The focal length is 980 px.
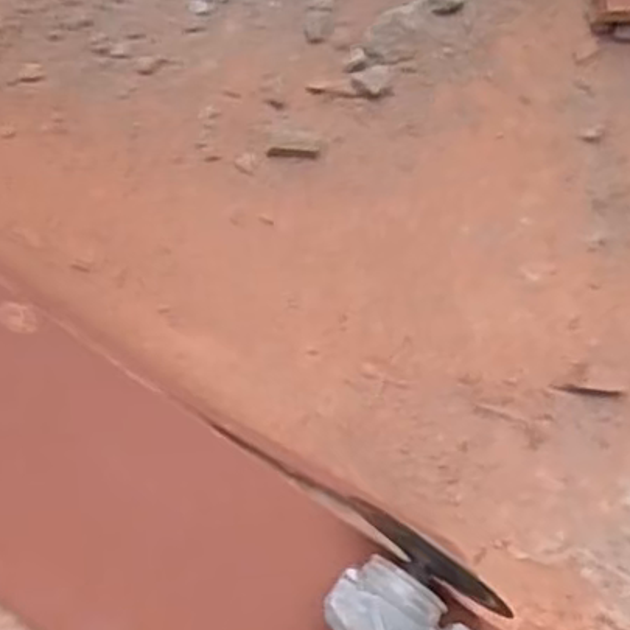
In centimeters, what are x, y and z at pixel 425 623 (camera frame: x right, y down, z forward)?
(4.8, 13.5, 42.2)

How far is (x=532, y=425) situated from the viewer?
20.44 inches

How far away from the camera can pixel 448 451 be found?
0.512 m

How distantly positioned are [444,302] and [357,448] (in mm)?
91

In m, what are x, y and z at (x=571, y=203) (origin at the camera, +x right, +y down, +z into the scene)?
(0.139, -0.059, 0.555)

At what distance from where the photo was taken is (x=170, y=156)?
22.15 inches

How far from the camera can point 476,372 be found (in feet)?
1.727

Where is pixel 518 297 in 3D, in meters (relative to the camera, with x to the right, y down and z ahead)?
(0.108, -0.008, 0.535)

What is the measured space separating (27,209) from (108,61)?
97 mm

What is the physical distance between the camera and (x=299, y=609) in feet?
1.571

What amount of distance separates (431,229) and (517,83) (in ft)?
0.335

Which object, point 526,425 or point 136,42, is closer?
point 526,425

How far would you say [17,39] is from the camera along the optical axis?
0.570 m

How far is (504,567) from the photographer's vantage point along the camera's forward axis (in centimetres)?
50.5

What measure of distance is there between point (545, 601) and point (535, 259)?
0.593ft

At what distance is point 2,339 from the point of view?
1.681ft

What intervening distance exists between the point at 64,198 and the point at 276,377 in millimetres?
158

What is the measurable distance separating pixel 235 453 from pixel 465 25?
276 millimetres

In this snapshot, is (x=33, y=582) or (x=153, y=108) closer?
(x=33, y=582)

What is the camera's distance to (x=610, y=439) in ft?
1.692

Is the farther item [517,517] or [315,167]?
[315,167]
